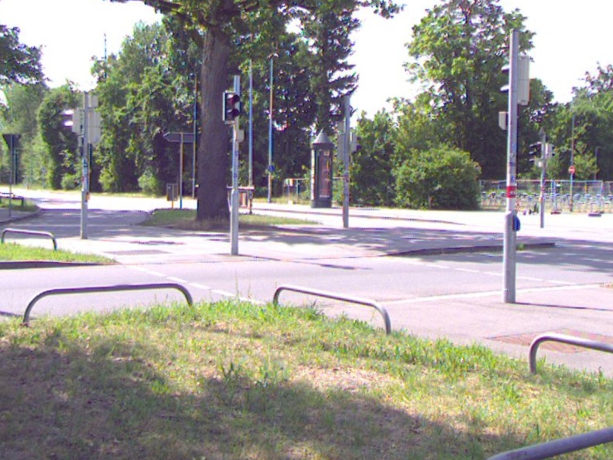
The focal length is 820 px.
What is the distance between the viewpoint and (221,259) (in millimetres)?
14662

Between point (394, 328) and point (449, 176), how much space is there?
49.4 metres

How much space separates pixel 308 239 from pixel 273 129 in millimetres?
57535

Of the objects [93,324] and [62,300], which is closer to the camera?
[93,324]

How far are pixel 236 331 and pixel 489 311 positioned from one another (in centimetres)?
362

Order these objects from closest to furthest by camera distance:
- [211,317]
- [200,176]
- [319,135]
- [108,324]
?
[108,324] → [211,317] → [200,176] → [319,135]

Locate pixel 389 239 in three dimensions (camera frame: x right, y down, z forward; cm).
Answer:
(186, 21, 1893)

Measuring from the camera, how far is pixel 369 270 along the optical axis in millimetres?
13439

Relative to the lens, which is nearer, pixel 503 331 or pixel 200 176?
pixel 503 331

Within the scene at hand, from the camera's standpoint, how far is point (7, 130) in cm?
3184

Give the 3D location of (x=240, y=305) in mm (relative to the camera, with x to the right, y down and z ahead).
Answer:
(-717, 772, 8711)

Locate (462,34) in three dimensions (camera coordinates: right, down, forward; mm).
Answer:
(14752, -17978, 79441)

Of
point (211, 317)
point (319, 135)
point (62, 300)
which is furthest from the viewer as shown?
point (319, 135)

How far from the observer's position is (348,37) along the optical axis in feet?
223

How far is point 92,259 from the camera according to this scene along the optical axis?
13507 mm

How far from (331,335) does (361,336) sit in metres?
0.27

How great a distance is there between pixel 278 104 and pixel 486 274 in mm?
63987

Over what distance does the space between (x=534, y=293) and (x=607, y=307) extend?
1269 millimetres

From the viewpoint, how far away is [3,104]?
33.8 metres

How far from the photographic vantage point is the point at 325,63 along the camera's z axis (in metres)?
69.6

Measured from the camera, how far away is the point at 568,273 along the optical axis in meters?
14.2

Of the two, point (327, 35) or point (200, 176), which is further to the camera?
point (327, 35)

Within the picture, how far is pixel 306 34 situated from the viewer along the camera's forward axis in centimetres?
6859
